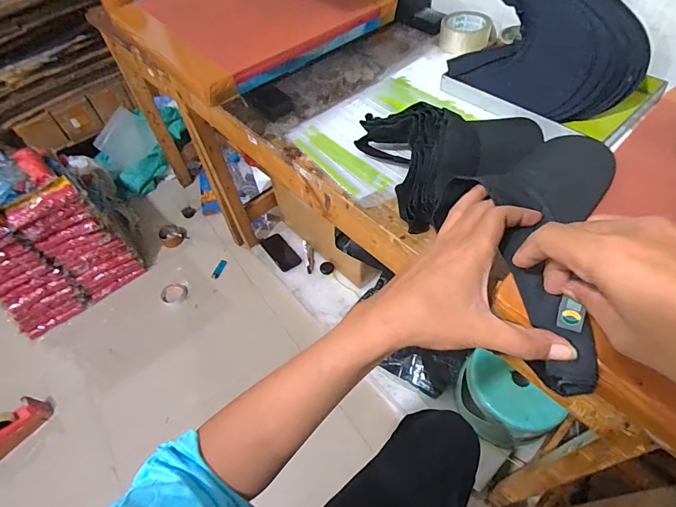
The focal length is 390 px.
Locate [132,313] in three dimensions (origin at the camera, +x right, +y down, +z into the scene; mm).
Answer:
(-717, 207, 1358)

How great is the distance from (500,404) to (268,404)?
0.729 m

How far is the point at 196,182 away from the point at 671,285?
70.92 inches

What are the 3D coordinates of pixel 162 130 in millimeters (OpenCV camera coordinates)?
(-668, -470, 1487)

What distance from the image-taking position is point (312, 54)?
0.620 metres

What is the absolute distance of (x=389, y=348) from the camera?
0.317 m

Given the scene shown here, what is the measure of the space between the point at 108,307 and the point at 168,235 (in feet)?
1.103

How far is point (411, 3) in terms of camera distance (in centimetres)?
86.1

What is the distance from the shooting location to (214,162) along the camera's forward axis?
1.174 m

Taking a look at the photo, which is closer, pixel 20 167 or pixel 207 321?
pixel 20 167

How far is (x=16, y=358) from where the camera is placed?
1281 mm

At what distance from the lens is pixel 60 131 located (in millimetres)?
1620

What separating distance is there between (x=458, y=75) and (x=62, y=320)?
1391mm

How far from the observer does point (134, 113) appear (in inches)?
68.65

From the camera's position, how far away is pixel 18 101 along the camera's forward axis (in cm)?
139.2

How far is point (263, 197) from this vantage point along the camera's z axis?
4.594 feet

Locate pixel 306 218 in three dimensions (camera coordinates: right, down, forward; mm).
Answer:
(-114, -126, 1404)

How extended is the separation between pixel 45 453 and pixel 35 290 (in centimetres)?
47.3

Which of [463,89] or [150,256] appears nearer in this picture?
[463,89]

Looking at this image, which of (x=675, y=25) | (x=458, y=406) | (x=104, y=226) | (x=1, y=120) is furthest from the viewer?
(x=1, y=120)

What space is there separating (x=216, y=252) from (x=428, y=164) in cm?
110.5

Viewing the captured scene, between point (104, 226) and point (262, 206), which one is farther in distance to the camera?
point (262, 206)

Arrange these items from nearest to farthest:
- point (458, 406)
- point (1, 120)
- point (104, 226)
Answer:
point (458, 406) < point (104, 226) < point (1, 120)
